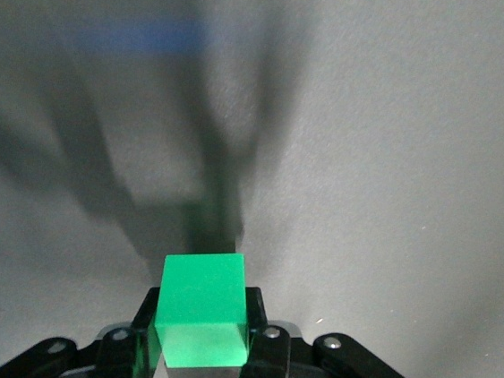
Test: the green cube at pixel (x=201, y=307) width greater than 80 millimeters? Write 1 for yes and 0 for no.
0

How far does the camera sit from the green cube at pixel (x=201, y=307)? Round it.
Depth: 13 centimeters.

